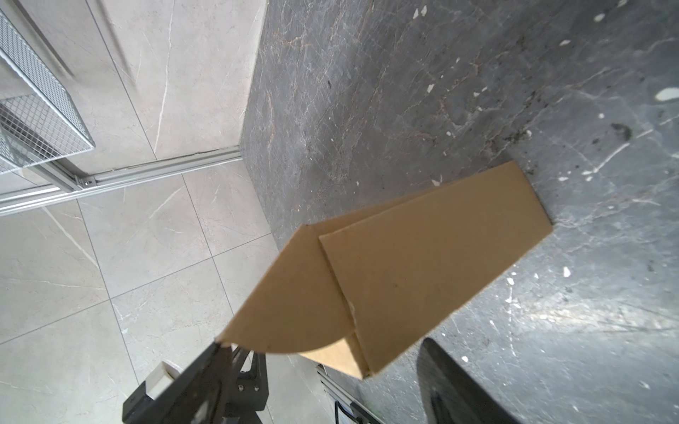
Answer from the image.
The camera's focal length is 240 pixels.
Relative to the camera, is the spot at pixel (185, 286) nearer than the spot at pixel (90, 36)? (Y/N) N.
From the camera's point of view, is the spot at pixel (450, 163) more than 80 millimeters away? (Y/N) Y.
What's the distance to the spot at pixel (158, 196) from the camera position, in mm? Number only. 686
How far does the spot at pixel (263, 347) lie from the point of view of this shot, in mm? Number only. 77
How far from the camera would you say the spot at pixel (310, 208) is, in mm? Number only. 451
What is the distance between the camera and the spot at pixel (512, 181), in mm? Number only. 155
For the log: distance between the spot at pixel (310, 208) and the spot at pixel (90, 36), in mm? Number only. 402
